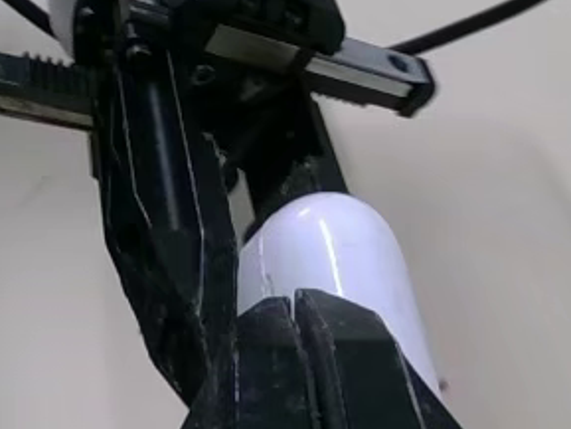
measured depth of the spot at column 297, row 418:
6.7 centimeters
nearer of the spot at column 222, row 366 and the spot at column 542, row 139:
the spot at column 222, row 366
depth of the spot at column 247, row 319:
8.1 centimeters
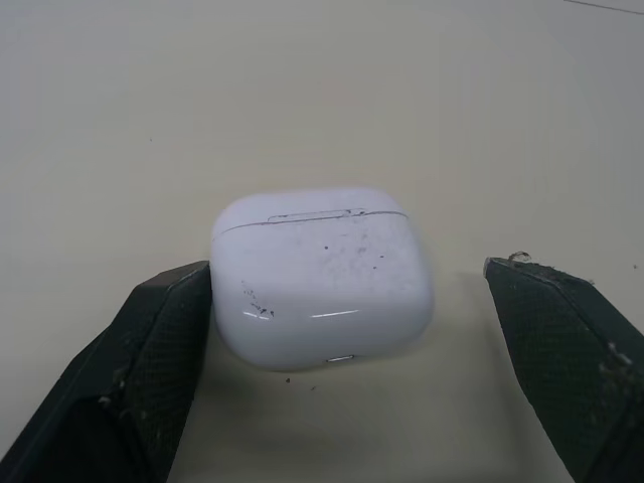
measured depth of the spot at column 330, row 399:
9.2 centimeters
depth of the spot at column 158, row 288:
7.3 centimeters
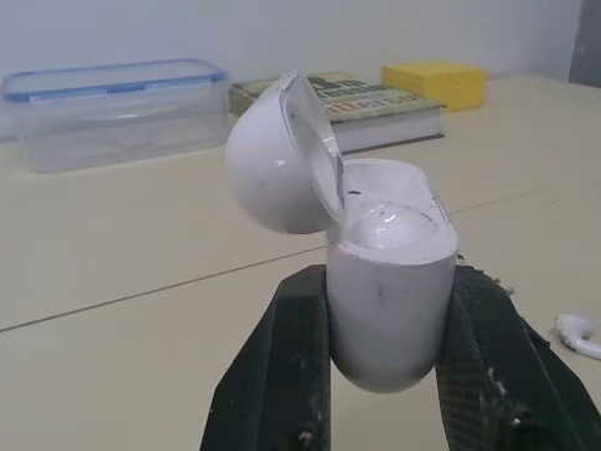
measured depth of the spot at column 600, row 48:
85.3 centimeters
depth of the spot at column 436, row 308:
7.4 centimeters
